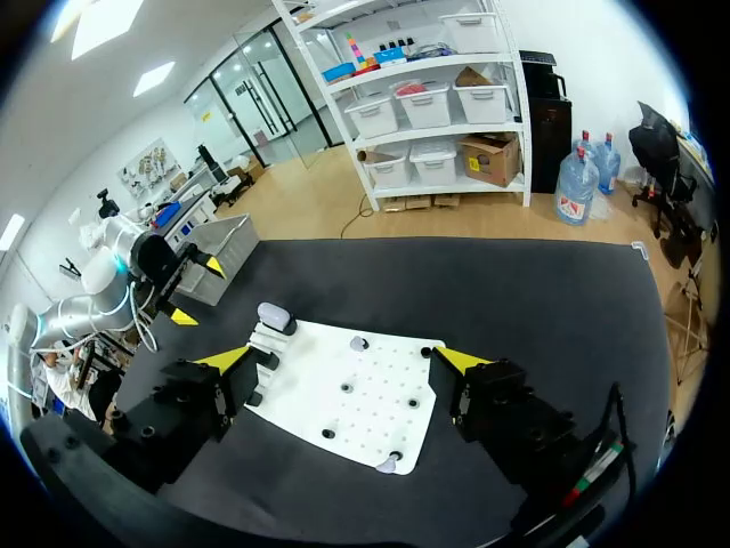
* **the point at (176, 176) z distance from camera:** 346.0 cm
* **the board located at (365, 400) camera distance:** 24.3 cm
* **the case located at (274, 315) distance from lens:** 31.5 cm
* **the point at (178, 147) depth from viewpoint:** 349.3 cm
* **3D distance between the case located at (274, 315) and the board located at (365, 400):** 16.4 cm
